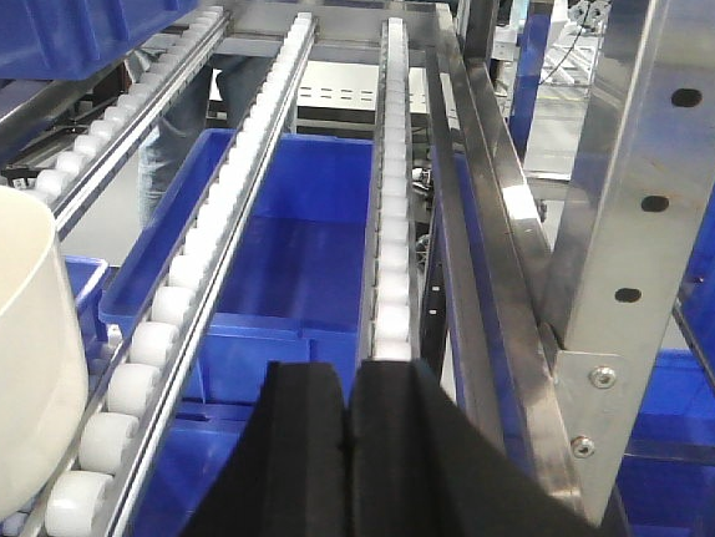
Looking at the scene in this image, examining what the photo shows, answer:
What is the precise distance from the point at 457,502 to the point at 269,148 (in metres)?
0.572

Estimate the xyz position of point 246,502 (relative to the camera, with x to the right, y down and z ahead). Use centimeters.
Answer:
(-1.4, 2.9, 7.7)

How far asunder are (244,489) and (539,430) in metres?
0.265

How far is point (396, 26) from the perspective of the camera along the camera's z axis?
2.981 feet

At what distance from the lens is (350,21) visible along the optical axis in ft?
3.064

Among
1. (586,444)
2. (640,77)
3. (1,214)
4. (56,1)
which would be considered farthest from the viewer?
(56,1)

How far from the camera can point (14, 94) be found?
0.575 meters

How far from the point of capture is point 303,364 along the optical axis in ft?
0.359

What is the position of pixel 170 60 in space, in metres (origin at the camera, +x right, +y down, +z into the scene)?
(-0.229, -0.254, 0.737)

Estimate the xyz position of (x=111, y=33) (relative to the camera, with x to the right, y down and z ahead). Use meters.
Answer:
(-0.252, -0.241, 0.616)

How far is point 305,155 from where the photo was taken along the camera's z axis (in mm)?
979

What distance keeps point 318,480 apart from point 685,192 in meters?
0.260

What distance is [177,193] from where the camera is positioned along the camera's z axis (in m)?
0.855

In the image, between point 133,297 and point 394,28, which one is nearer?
point 133,297

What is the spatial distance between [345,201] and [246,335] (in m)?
0.389

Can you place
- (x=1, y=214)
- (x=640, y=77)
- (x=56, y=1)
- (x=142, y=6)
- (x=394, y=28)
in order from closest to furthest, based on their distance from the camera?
(x=640, y=77) → (x=1, y=214) → (x=56, y=1) → (x=142, y=6) → (x=394, y=28)

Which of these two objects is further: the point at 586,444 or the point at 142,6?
the point at 142,6

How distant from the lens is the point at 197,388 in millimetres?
736

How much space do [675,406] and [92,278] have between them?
93.3 centimetres

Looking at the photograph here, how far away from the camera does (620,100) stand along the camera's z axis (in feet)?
0.890

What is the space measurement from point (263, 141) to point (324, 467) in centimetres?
56.2

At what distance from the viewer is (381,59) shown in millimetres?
822

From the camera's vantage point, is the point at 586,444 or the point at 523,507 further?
the point at 586,444
